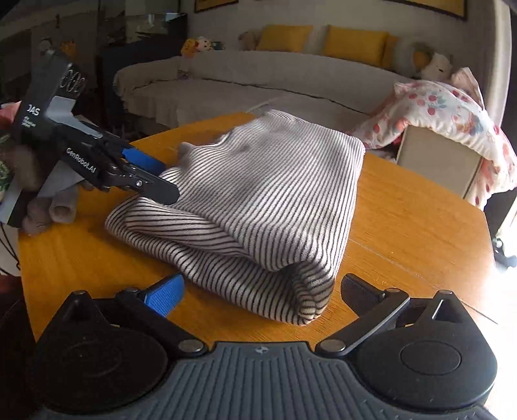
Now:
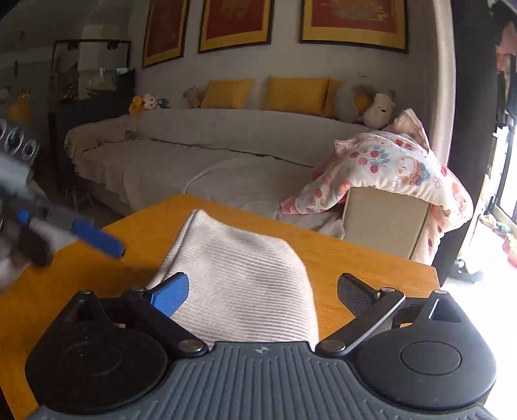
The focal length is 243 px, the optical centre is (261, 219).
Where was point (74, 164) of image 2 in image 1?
[123, 101]
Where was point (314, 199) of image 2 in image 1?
[371, 134]
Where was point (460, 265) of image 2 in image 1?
[498, 245]
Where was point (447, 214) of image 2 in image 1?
[496, 171]
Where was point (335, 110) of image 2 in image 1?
[393, 63]
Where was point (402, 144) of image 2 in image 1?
[459, 96]
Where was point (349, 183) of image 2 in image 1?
[406, 121]
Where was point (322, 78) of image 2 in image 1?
[381, 32]
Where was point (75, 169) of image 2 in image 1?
[124, 106]
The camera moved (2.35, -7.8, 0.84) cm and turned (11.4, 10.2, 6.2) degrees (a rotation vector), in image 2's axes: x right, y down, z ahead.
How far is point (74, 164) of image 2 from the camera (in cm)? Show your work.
Same point in image 1: (123, 101)
Lens distortion: too large to triangulate
Estimated depth ≈ 162.2 cm
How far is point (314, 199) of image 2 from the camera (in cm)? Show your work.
Same point in image 1: (371, 134)
Lens distortion: too large to triangulate
Estimated depth ≈ 65.6 cm
